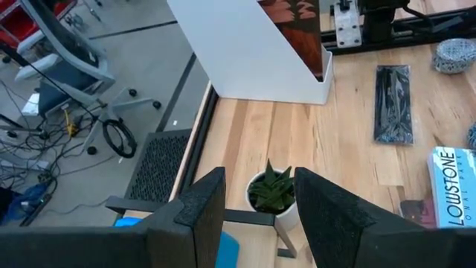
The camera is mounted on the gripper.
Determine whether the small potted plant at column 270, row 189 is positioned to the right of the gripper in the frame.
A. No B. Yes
B.
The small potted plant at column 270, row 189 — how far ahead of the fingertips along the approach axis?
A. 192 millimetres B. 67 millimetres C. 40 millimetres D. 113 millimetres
A.
